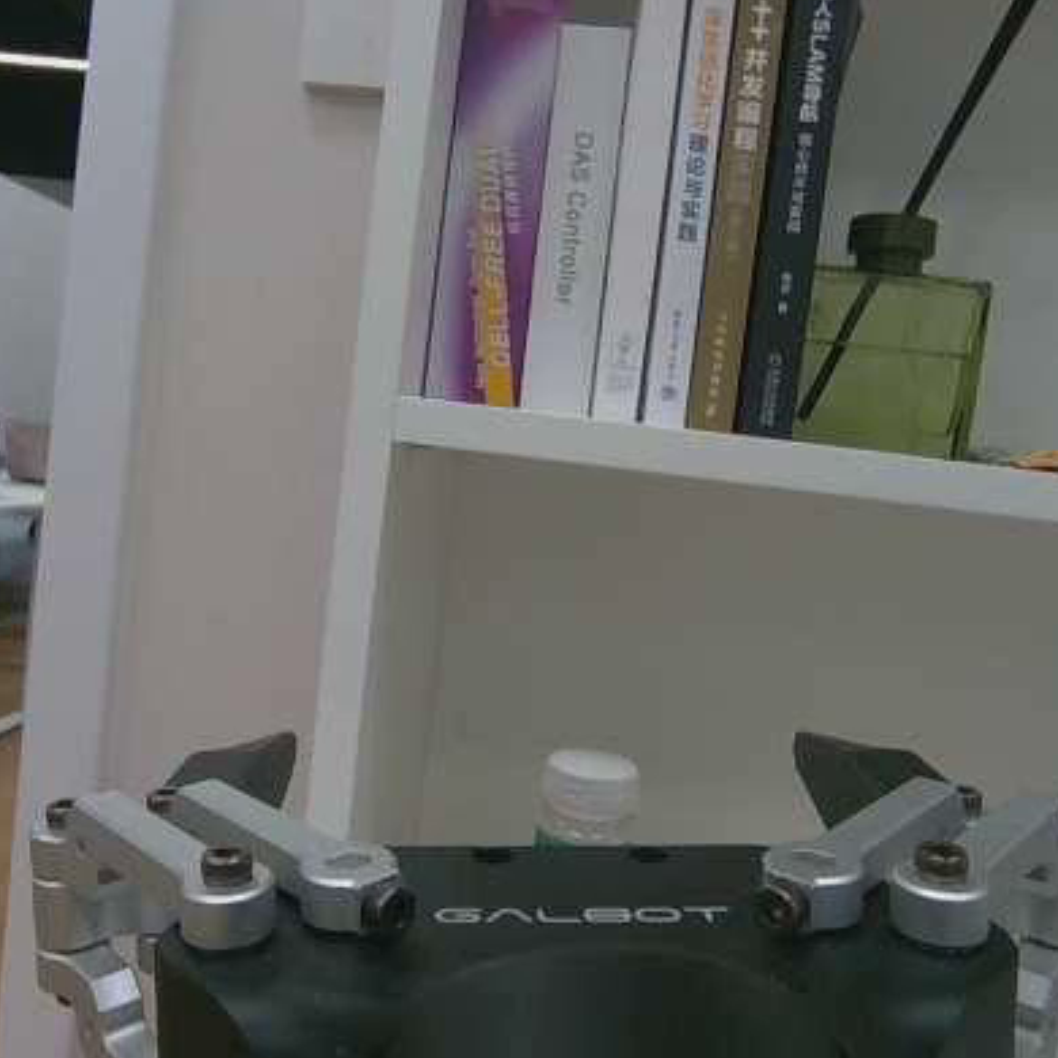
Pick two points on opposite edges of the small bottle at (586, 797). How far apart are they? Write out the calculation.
True size: about 4.1 cm
Edges: (541, 797), (638, 797)
Apparent size = 638 - 541 = 97 px
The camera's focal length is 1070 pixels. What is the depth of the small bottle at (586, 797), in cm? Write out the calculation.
Distance from the camera = focal length * true size / apparent size = 1070 * 4.1 / 97 = 45.2 cm
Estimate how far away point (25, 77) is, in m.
5.82
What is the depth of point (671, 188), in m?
0.45
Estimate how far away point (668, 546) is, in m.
0.65
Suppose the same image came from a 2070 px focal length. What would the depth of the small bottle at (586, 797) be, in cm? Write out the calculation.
Distance from the camera = focal length * true size / apparent size = 2070 * 4.1 / 97 = 87.5 cm
